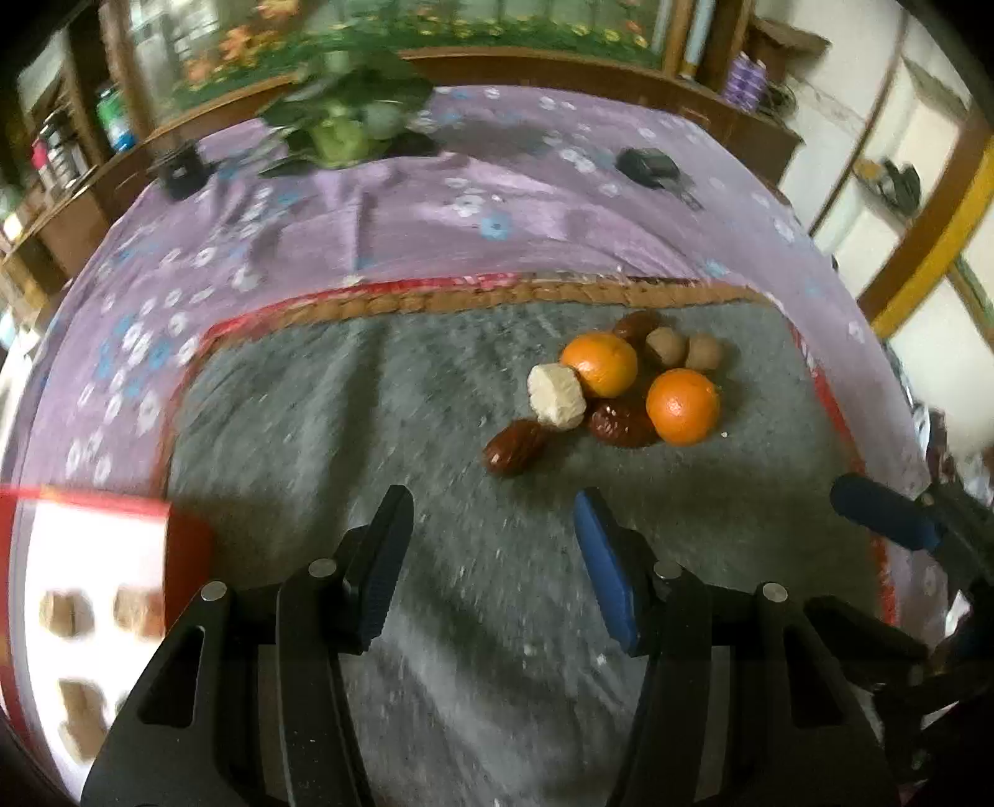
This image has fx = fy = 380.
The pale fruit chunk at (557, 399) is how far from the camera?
14.8cm

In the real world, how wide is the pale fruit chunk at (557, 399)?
2.2cm

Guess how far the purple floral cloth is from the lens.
24.4cm

